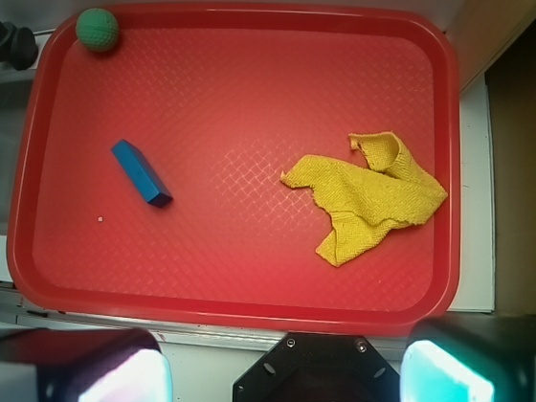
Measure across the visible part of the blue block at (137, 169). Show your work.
Real size ≈ 6.7 cm
Edge pixels: (118, 141), (164, 206)
Apparent size = sqrt((164 - 118)^2 + (206 - 141)^2) = 80 px
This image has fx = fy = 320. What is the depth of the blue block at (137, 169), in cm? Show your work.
Distance from the camera = focal length * real size / apparent size = 320 * 6.7 / 80 = 26.8 cm
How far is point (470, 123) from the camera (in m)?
0.29
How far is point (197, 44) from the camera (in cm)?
30.4
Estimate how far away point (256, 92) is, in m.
0.30
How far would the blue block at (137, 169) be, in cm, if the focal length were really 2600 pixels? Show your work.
Distance from the camera = focal length * real size / apparent size = 2600 * 6.7 / 80 = 217.8 cm
